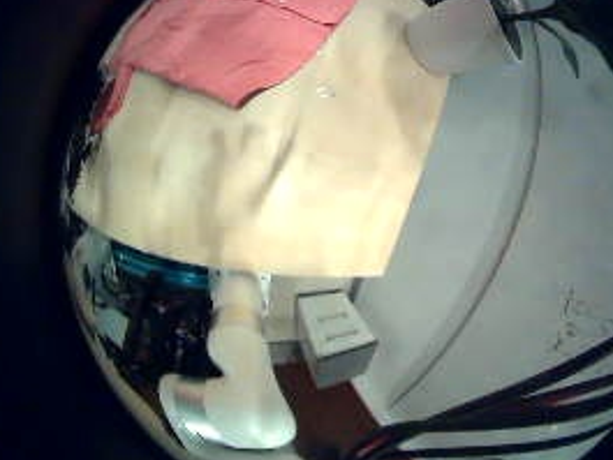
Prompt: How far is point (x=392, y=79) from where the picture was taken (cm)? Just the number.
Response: 23.8

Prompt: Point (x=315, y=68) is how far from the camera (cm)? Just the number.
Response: 22.3

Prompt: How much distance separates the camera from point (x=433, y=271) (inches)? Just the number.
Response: 26.6

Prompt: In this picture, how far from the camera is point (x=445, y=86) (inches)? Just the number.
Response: 9.6

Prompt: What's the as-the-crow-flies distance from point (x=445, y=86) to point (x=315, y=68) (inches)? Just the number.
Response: 13.2

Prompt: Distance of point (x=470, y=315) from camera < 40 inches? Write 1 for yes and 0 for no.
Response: 1

